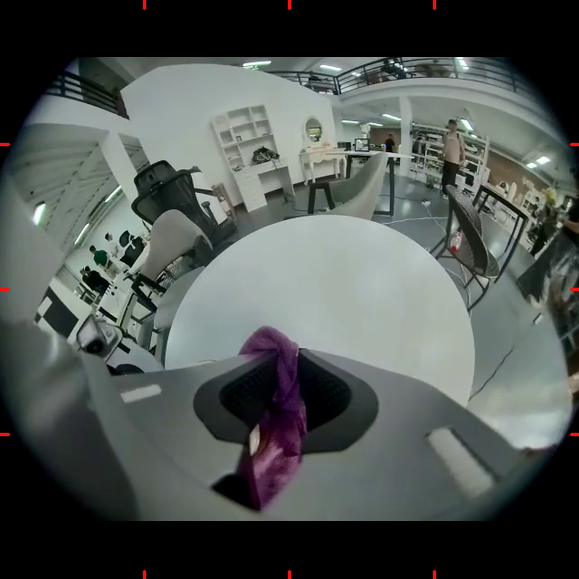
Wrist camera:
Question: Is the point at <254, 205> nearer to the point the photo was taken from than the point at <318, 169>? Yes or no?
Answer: yes

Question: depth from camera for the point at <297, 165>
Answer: 2.47 m

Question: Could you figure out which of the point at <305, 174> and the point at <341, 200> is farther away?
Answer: the point at <305, 174>

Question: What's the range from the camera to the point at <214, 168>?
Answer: 1.87 m

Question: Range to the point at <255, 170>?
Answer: 1.86 m

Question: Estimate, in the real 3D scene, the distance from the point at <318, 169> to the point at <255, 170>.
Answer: 1.70 m

